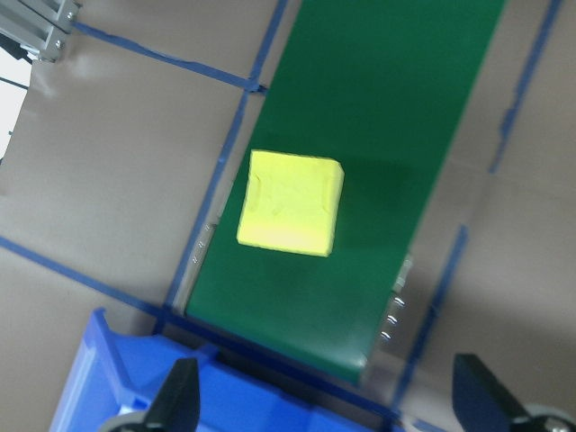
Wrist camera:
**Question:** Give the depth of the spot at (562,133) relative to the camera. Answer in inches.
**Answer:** about 17.2 inches

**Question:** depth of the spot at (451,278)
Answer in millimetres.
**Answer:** about 445 millimetres

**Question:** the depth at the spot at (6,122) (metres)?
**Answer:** about 0.407 metres

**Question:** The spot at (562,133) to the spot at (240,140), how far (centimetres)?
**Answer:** about 33.7 centimetres

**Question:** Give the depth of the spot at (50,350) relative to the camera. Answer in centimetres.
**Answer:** about 42.1 centimetres

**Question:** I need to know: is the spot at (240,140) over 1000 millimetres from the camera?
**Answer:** no

